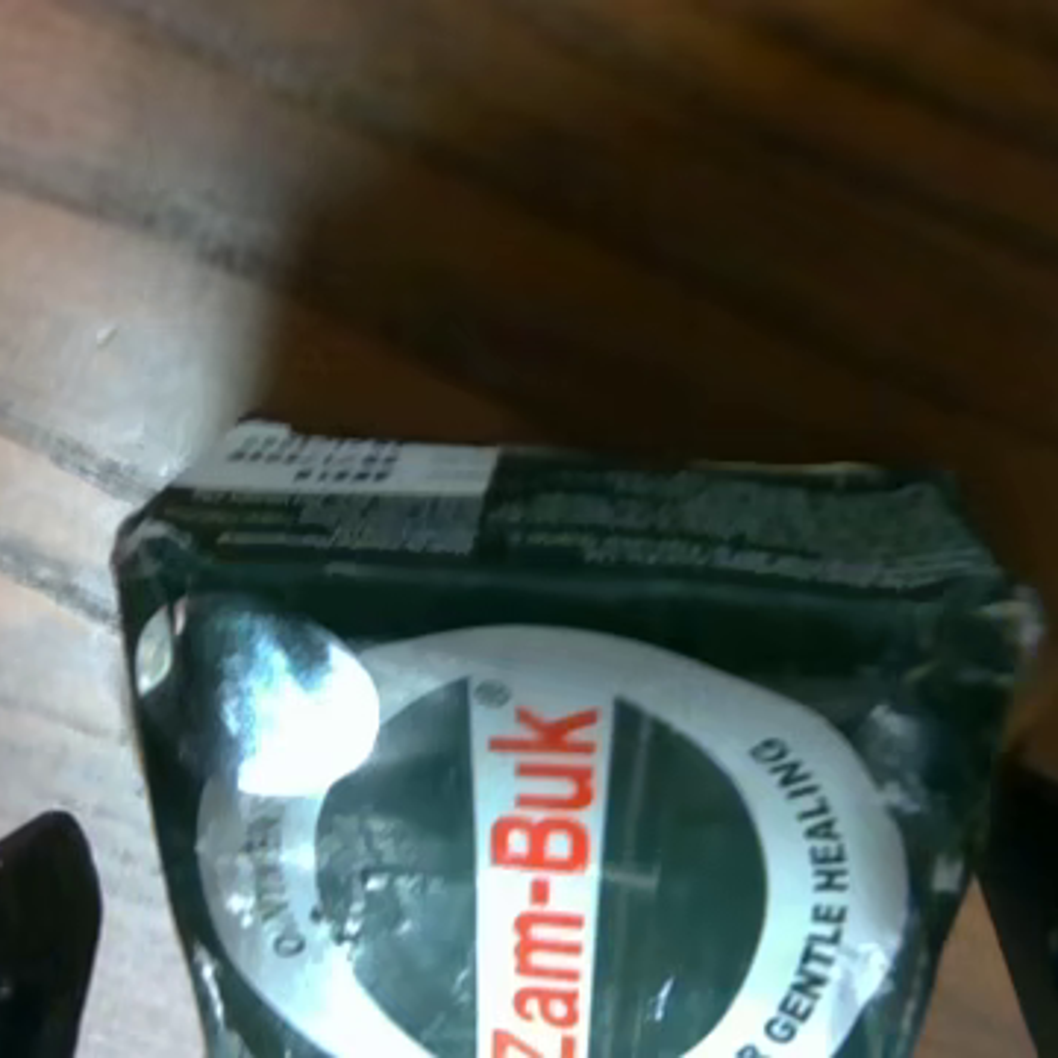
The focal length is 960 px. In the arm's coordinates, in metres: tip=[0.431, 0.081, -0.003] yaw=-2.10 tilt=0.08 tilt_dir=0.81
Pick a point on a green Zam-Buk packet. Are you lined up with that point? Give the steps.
Green Zam-Buk packet: at (574, 703)
Spot straight below the gripper: (509, 875)
Gap right in the image ≈ 0.006 m
Gap up in the image ≈ 0.032 m
Image right, in the arm's axes = (cos(yaw), sin(yaw)) = (cos(-2.10), sin(-2.10)) = (-0.505, -0.863)
Image up, in the arm's axes = (-sin(yaw), cos(yaw)) = (0.863, -0.505)
Move = gap right × image right + gap up × image up = 0.006 × (-0.505, -0.863) + 0.032 × (0.863, -0.505) = (0.025, -0.021) m
Goal = tip + move = (0.431, 0.081) + (0.025, -0.021) = (0.456, 0.060) m
Distance to move = √(0.025² + (-0.021)²) = 0.033 m
Lined up (within 0.02 m)? 0.033 ≥ 0.02, so no
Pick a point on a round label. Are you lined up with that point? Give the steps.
Round label: at (595, 868)
Spot straight below the gripper: (509, 875)
Gap right in the image ≈ 0.007 m
Gap up in the image ≈ 0.017 m
Image right, in the arm's axes = (cos(yaw), sin(yaw)) = (cos(-2.10), sin(-2.10)) = (-0.505, -0.863)
Image up, in the arm's axes = (-sin(yaw), cos(yaw)) = (0.863, -0.505)
Move = gap right × image right + gap up × image up = 0.007 × (-0.505, -0.863) + 0.017 × (0.863, -0.505) = (0.011, -0.015) m
Goal = tip + move = (0.431, 0.081) + (0.011, -0.015) = (0.442, 0.066) m
Distance to move = √(0.011² + (-0.015)²) = 0.019 m
Lined up (within 0.02 m)? 0.019 < 0.02, so yes
